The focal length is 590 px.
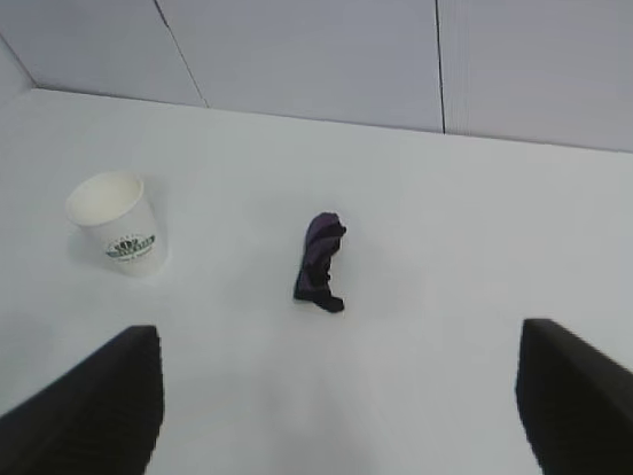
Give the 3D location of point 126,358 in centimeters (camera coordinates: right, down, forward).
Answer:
(-3.3, 2.1, 10.4)

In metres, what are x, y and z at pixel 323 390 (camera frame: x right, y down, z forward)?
(0.007, 0.141, 0.549)

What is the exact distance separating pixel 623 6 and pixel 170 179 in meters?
0.58

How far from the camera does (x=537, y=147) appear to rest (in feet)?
2.46

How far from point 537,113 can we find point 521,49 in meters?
0.09

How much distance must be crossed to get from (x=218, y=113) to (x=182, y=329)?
0.42 metres

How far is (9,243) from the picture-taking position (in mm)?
768

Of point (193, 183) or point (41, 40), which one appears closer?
point (193, 183)

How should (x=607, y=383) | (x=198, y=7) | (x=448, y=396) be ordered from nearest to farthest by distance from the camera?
(x=607, y=383) → (x=448, y=396) → (x=198, y=7)

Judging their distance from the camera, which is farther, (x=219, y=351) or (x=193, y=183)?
(x=193, y=183)

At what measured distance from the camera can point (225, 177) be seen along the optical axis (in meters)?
0.80

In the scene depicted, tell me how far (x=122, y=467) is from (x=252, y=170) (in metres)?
0.71

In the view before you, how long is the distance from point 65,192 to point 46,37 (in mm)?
302

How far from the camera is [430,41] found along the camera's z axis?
68.7cm

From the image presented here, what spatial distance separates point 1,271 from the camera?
0.73m

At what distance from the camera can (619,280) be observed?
0.59m

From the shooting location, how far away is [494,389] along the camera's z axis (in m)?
0.53

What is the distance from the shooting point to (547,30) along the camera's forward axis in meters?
0.62

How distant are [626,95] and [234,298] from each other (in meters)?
0.49

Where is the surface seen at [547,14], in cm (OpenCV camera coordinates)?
(24.2, -23.4, 60.7)

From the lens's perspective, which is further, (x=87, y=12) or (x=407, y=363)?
(x=87, y=12)

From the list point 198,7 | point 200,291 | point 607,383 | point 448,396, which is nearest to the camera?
point 607,383

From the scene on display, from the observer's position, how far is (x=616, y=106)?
2.179ft
